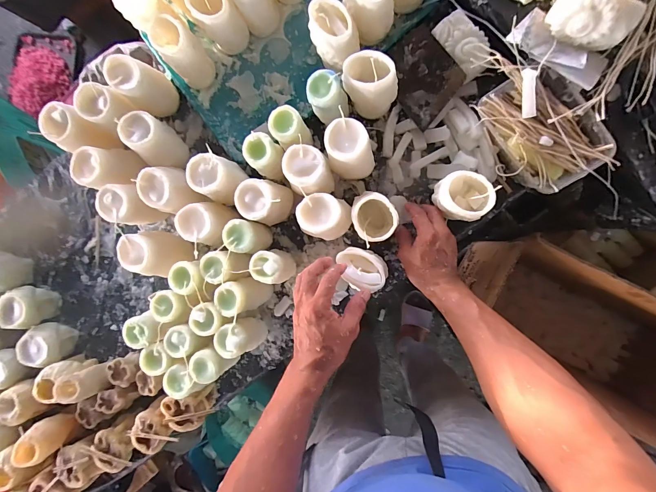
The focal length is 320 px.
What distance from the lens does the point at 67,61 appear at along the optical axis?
1.50 meters

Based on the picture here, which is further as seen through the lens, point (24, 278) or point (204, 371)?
point (24, 278)

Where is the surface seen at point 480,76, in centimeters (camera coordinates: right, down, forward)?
(24.3, -27.1, 50.7)

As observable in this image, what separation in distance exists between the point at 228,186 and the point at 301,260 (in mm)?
177

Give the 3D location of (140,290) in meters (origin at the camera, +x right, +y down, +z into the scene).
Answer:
(-0.368, 0.088, 0.626)

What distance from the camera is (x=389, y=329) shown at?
1.21 m

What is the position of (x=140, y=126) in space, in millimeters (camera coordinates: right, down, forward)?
(-295, -188, 501)

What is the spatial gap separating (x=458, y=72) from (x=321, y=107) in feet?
0.71

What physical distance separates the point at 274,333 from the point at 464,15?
1.958ft

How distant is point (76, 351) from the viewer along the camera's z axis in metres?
0.63

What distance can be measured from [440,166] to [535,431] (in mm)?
378

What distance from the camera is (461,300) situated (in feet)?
1.39

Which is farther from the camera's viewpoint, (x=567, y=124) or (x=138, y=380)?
(x=138, y=380)

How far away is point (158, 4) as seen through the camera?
1.686ft

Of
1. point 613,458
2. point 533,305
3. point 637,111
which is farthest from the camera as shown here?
point 533,305

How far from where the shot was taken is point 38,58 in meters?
1.47

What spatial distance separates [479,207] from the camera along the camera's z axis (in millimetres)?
455

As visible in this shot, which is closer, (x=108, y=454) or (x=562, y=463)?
(x=562, y=463)

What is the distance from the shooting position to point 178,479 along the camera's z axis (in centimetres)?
118.6

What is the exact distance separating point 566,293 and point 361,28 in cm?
76.9

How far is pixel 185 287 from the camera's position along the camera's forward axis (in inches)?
19.41

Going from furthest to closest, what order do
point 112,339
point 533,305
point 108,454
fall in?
point 533,305 > point 112,339 > point 108,454

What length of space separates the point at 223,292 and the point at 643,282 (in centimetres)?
130.1
